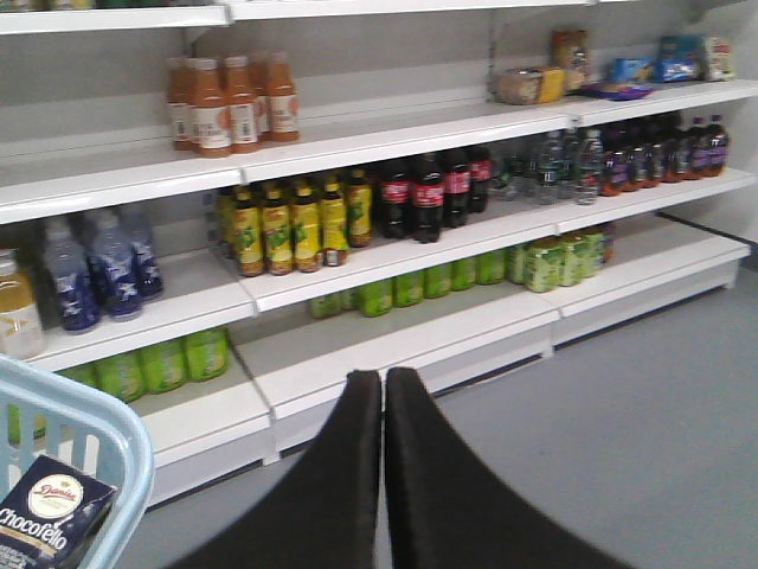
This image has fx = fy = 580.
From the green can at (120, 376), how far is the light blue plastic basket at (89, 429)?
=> Just about 110.0 centimetres.
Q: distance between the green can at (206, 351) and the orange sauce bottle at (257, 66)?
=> 67.3 centimetres or so.
